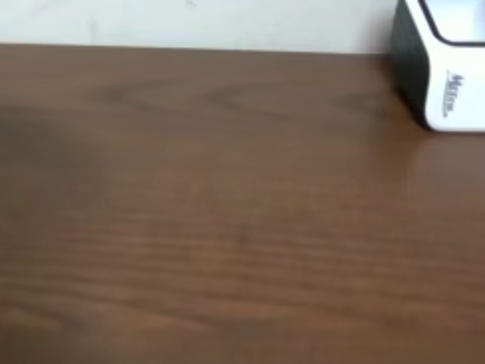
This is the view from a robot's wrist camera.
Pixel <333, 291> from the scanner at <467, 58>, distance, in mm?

From pixel <333, 291> to the scanner at <467, 58> it is 221 mm.

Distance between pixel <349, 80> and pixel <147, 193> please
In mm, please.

The direct distance between pixel <349, 80> and pixel <147, 193> works out to 235 mm.

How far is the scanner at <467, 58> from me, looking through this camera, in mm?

The camera's distance to the scanner at <467, 58> comes out to 469 mm.

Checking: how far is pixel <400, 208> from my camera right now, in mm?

The camera is separated from pixel <400, 208> by 414 mm.

